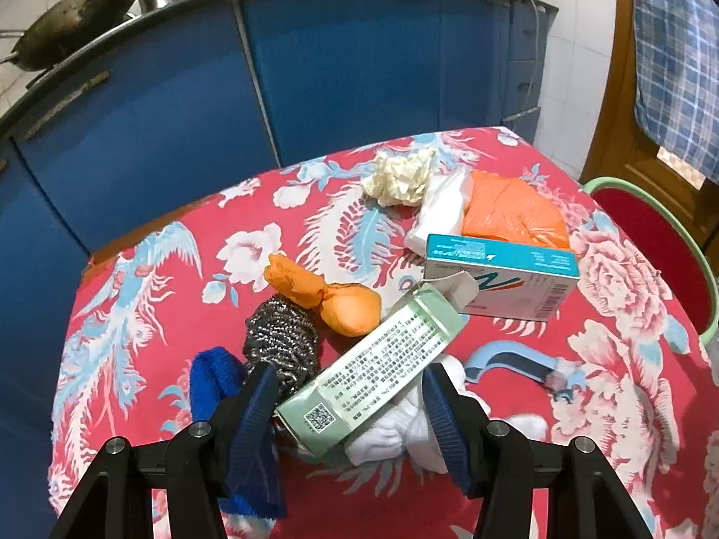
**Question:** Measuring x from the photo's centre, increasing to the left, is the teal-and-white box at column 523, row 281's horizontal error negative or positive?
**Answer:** Negative

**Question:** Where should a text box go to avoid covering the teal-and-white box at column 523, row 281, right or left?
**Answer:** Left

